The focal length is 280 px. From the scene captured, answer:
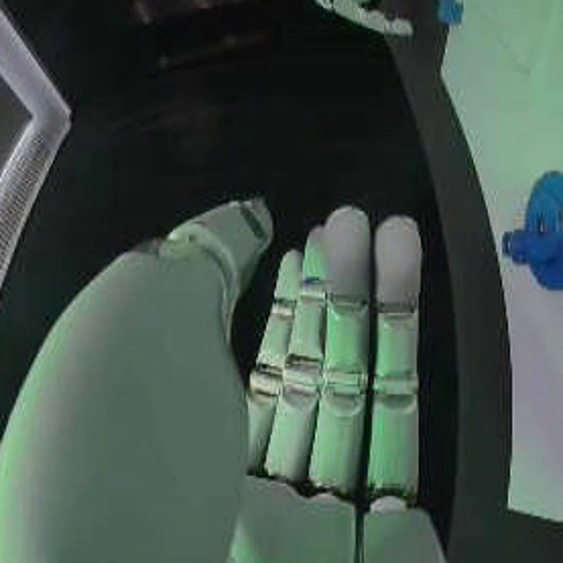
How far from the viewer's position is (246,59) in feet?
3.636

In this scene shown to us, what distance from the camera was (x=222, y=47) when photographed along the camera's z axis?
46.44 inches

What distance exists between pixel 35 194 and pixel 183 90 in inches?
32.39

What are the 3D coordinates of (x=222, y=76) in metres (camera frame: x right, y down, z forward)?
(-0.219, -0.731, 1.080)

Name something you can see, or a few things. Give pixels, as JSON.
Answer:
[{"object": "board", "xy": [551, 51]}]

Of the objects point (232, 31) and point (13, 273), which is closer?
point (13, 273)

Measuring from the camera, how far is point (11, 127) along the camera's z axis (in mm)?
817

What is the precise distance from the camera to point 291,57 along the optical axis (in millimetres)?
1064

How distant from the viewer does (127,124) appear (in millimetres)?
1045

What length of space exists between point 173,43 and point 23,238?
1083mm

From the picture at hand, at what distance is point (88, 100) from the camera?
1255 millimetres

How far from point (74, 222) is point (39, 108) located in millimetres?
766

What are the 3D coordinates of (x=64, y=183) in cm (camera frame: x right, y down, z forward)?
(-94.3, -38.5, 94.1)

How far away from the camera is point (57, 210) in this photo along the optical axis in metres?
0.871

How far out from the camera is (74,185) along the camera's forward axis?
3.016 ft

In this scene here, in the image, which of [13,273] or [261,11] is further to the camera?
[261,11]

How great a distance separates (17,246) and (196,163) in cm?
87.6
